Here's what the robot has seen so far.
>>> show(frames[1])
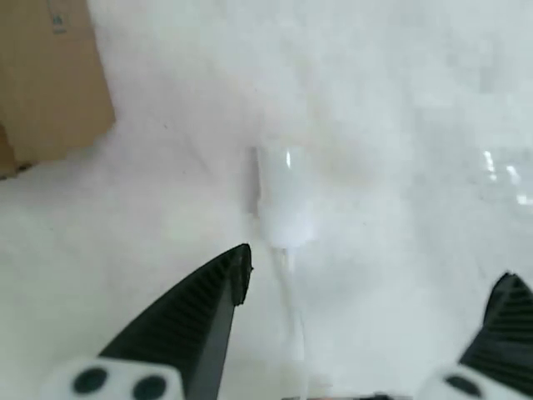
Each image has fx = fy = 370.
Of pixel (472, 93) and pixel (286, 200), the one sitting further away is pixel (286, 200).
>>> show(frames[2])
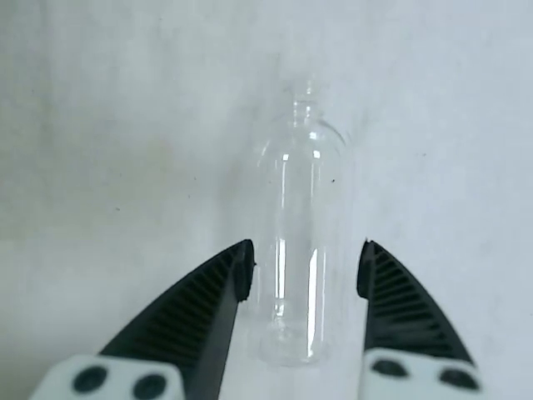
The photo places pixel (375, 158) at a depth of eighteen centimetres.
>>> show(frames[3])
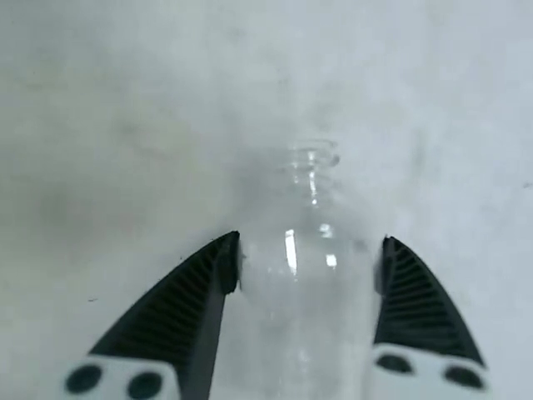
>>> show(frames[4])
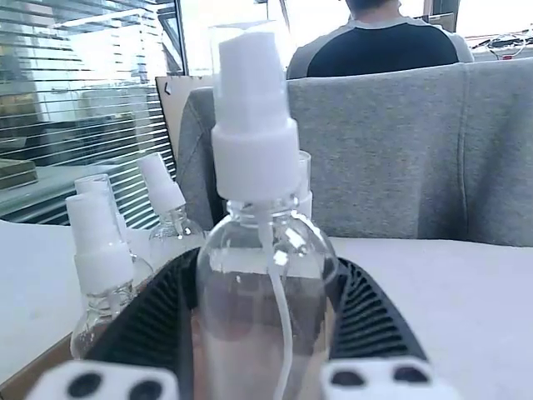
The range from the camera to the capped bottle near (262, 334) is eleven centimetres.
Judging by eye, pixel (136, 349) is eight centimetres from the camera.
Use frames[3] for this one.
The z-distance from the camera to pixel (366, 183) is twelve centimetres.
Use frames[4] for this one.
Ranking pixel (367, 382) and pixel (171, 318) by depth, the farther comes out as pixel (171, 318).
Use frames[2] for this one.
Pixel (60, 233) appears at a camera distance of seventeen centimetres.
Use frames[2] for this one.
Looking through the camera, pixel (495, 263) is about twenty centimetres away.
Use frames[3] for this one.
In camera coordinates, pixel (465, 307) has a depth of fourteen centimetres.
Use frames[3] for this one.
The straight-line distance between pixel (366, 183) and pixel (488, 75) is five centimetres.
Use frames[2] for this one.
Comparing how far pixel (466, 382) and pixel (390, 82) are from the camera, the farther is pixel (390, 82).
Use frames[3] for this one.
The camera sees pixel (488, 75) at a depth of eleven centimetres.
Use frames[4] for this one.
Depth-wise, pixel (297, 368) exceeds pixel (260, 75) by two centimetres.
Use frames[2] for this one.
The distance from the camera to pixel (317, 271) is nineteen centimetres.
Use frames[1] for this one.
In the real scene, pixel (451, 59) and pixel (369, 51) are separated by three centimetres, point to point.
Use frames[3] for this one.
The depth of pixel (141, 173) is twelve centimetres.
